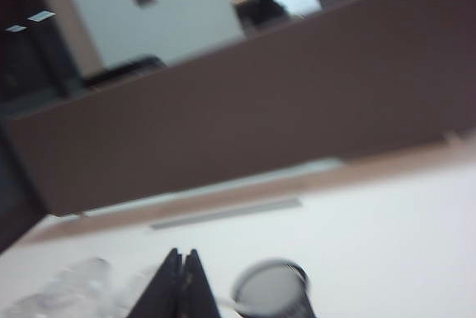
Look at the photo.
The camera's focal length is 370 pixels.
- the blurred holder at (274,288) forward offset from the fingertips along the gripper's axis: 22.2 cm
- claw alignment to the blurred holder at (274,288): right: 7.0 cm; down: 33.3 cm
